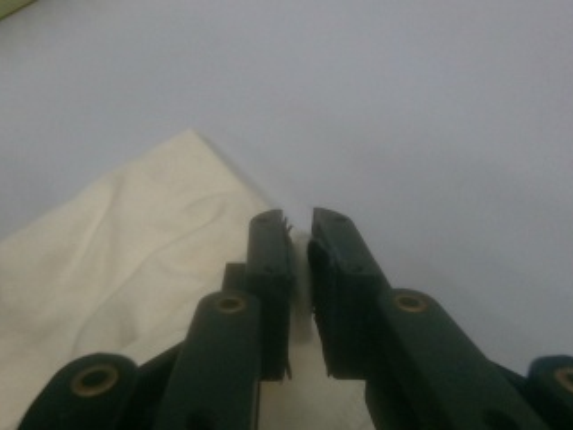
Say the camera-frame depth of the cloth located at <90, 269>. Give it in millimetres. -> approximately 142 millimetres
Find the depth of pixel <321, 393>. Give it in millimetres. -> approximately 92 millimetres
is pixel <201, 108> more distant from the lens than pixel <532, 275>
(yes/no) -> yes
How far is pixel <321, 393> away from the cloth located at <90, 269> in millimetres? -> approximately 99 millimetres
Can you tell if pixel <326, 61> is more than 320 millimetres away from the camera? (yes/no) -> no
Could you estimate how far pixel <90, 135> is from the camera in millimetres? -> approximately 187 millimetres
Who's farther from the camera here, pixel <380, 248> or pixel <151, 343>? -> pixel <380, 248>
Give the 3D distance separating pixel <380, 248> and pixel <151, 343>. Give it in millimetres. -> approximately 89 millimetres
